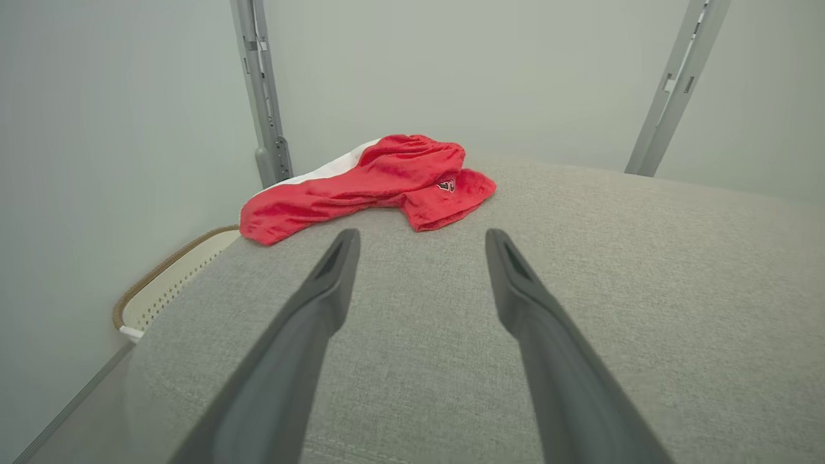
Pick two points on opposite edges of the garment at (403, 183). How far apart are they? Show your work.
Physical size ≈ 28.6 cm
Opposite edges: (253, 197), (485, 176)
Size in the image = √((485 - 253)² + (197 - 176)²) = 233 px
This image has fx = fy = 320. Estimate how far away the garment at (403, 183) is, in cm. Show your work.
Distance from the camera = focal length × physical size / size in the image = 320 × 28.6 / 233 = 39.3 cm
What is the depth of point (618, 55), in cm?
67.1
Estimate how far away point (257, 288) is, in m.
0.268
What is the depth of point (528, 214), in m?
0.359
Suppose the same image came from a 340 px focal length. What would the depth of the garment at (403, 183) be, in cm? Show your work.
Distance from the camera = focal length × physical size / size in the image = 340 × 28.6 / 233 = 41.7 cm
